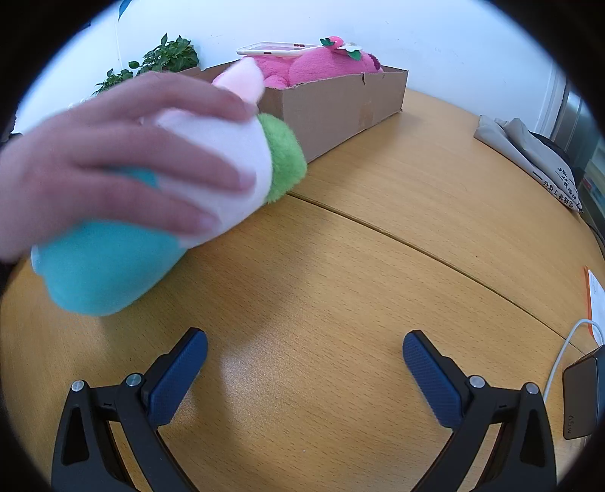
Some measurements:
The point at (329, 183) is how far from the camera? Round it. Looks like 18 centimeters.
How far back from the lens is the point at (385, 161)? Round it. About 21 centimeters from the camera.
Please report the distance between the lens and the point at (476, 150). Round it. About 27 centimeters from the camera.
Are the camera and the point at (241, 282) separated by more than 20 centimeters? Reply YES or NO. NO
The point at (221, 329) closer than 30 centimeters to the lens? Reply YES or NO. YES
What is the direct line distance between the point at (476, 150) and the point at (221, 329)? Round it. roughly 43 centimeters
